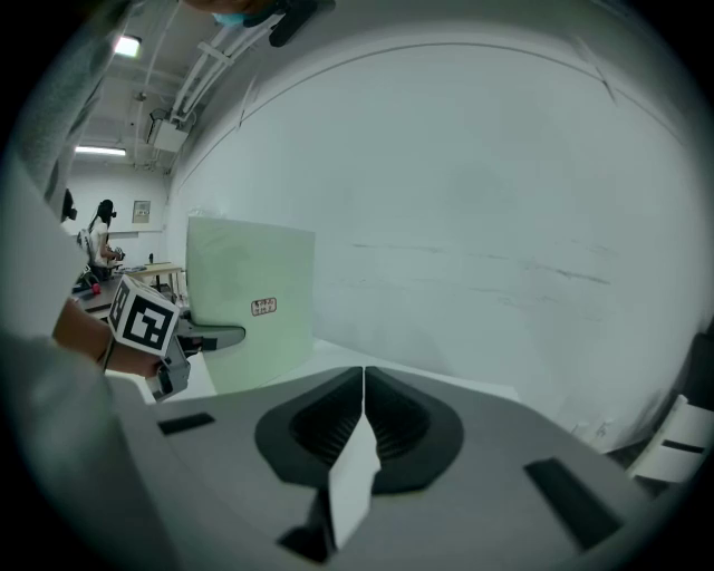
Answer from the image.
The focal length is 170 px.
Checking the pack at <252, 300> against point <437, 274>, the farther from the camera turns out to be point <437, 274>.
Seen from the camera, point <420, 172> lies at a depth of 500mm.
Comparing how far point <218, 177> and point <237, 238> are from the camera, the farther is point <218, 177>.
Of point <358, 199> and point <502, 259>, the one with the larger depth is point <358, 199>.
